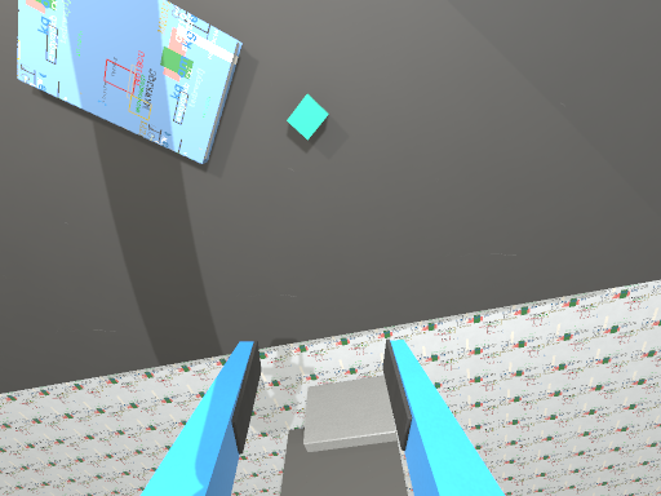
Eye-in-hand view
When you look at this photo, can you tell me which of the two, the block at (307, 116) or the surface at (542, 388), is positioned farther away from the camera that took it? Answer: surface at (542, 388)
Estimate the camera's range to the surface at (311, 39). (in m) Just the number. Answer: 0.274
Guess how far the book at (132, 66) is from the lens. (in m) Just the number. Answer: 0.271
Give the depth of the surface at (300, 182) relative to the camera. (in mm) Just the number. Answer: 336
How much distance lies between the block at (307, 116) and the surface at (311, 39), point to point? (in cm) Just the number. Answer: 6.8
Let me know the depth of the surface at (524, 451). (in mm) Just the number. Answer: 1852
